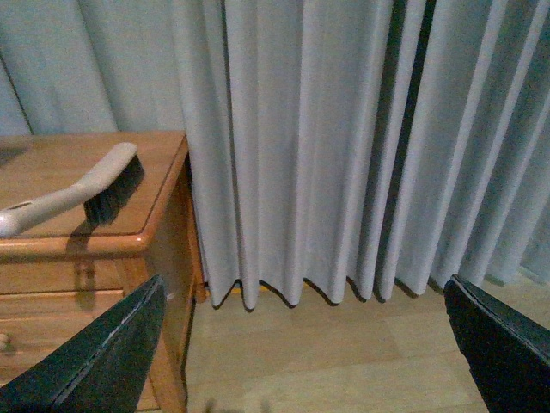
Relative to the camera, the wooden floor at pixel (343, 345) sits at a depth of 842mm.
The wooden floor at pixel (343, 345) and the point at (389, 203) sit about 371mm from each other.
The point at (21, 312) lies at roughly 476mm from the camera.
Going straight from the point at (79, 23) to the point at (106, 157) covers 329mm.
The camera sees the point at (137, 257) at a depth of 433mm.
